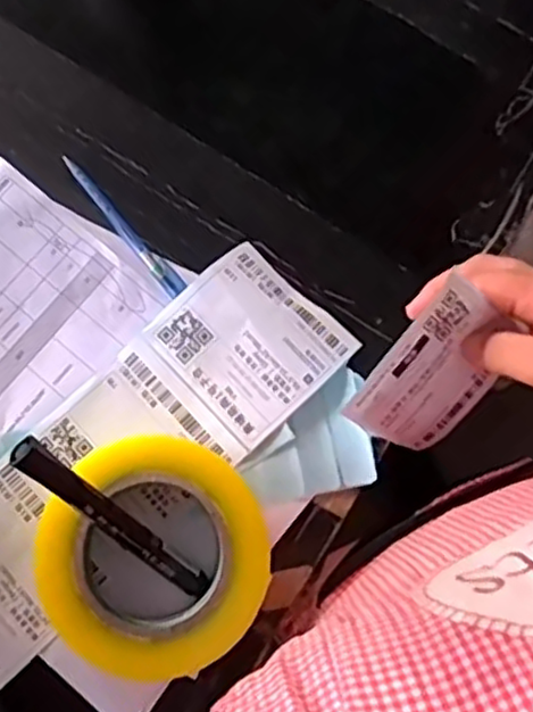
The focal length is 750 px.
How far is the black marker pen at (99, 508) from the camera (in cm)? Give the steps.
Edges: (16, 446), (204, 595)
Real size parallel to the image plane ≈ 12.8 cm
Size in the image = √((204 - 16)² + (595 - 446)²) = 240 px
Distance from the camera = focal length · real size / size in the image = 750 · 12.8 / 240 = 40.0 cm
